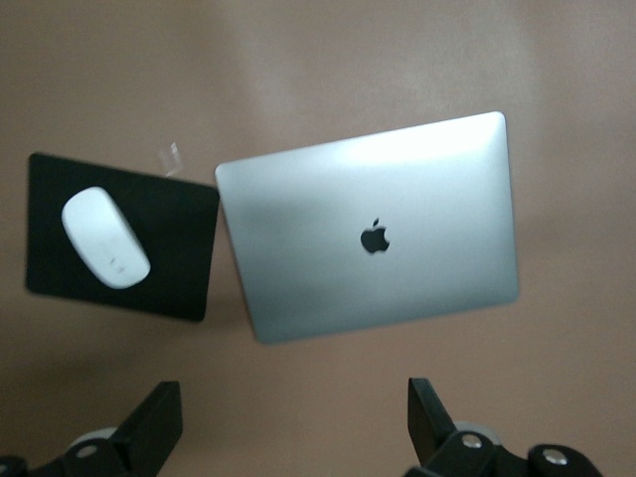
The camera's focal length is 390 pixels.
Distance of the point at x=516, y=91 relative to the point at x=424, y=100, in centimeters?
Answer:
~9.3 cm
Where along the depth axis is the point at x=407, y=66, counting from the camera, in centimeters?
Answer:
~38.5 cm
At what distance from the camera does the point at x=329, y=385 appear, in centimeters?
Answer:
~46.8 cm
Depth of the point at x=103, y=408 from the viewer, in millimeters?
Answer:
~477 mm
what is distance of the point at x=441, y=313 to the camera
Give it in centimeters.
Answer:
~44.0 cm
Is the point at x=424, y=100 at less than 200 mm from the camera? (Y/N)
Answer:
N
